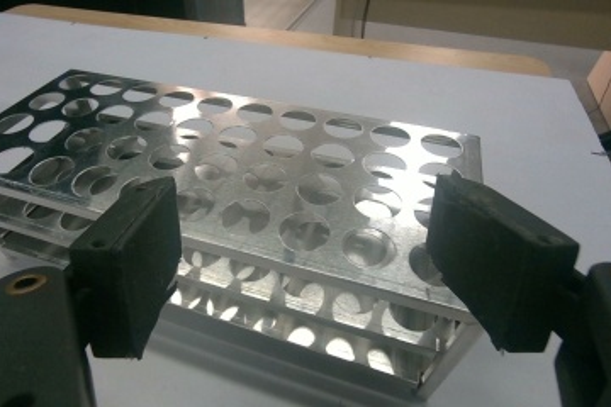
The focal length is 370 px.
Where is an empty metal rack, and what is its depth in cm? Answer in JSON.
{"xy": [241, 204], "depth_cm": 14.5}
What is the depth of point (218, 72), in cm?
38.4
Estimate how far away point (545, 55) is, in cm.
192.1
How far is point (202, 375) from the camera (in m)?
0.171
